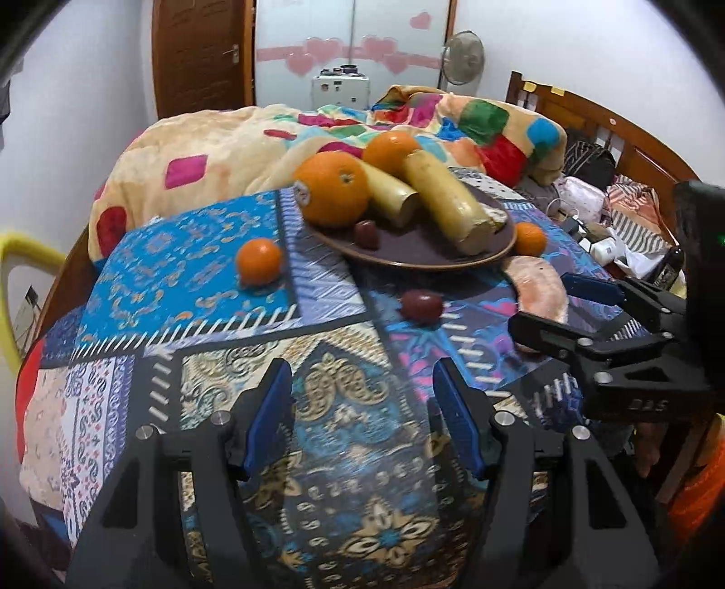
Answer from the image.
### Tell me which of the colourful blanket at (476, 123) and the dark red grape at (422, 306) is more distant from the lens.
The colourful blanket sits farther back.

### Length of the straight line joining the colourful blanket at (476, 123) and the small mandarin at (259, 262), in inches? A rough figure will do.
That's roughly 30 inches.

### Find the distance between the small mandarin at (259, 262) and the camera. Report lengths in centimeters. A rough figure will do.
17 centimeters, roughly.

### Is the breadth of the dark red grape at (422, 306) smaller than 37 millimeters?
Yes.

